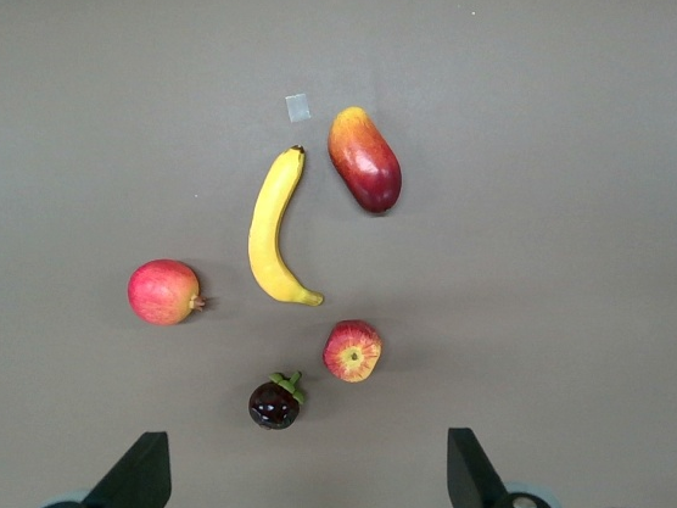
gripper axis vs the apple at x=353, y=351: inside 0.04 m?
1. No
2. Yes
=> 1. No
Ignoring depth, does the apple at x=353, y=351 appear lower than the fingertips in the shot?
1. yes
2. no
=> 2. no
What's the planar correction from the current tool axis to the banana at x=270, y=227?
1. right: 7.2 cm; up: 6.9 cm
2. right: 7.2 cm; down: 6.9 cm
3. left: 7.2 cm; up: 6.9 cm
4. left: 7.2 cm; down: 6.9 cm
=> 3. left: 7.2 cm; up: 6.9 cm
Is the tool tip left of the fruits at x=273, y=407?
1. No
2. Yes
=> 1. No
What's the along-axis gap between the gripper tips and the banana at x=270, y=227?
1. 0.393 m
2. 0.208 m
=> 1. 0.393 m
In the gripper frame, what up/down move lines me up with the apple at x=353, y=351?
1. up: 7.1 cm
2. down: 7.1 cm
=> 2. down: 7.1 cm
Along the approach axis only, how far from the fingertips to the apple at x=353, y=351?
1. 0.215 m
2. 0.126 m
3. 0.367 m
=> 3. 0.367 m
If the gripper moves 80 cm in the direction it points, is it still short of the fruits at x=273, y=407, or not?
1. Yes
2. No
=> 2. No
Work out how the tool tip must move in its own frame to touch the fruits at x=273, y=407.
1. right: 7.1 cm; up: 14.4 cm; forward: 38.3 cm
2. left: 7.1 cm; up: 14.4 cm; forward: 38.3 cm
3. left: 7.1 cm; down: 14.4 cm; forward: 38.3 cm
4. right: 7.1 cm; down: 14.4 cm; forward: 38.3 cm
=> 3. left: 7.1 cm; down: 14.4 cm; forward: 38.3 cm
